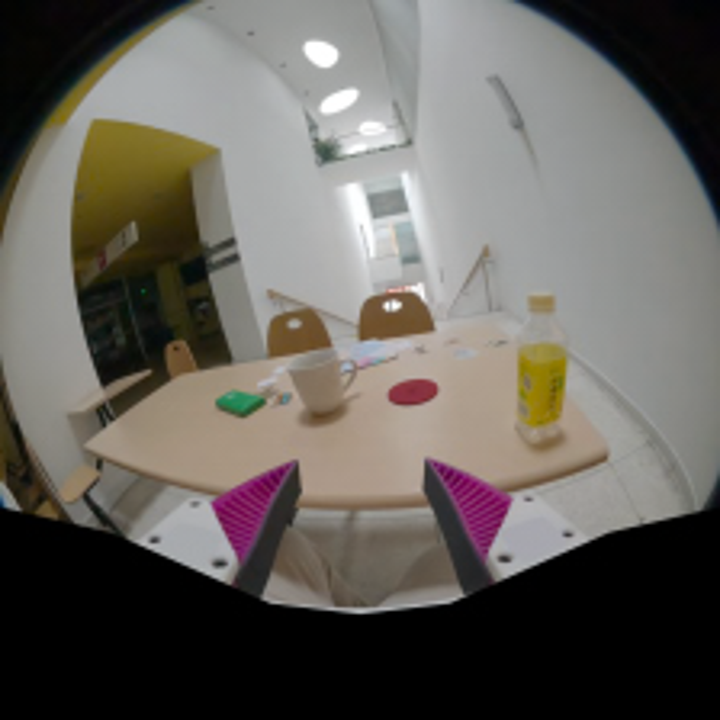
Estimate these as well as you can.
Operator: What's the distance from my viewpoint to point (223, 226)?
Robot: 331.4 centimetres
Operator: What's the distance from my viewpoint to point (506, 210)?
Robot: 248.5 centimetres
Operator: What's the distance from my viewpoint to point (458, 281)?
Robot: 546.3 centimetres
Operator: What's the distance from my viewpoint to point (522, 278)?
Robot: 271.3 centimetres
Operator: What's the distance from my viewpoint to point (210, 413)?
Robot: 58.3 centimetres
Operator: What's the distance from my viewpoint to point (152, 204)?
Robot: 332.8 centimetres
